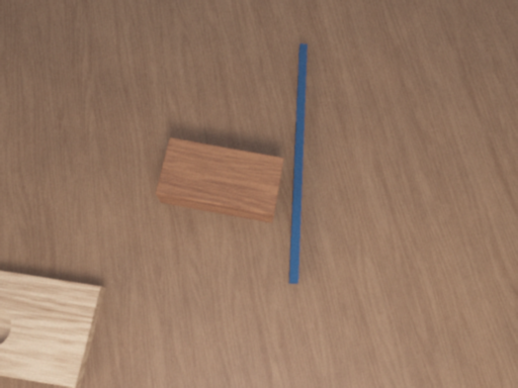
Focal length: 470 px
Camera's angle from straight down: 18 degrees
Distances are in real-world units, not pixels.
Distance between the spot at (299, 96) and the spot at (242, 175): 11.3cm
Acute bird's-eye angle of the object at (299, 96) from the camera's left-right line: 86 degrees
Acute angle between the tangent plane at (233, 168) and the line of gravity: 90 degrees
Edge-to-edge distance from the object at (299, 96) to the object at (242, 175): 1.2cm
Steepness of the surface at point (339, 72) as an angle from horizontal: 0 degrees
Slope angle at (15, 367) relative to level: 0 degrees
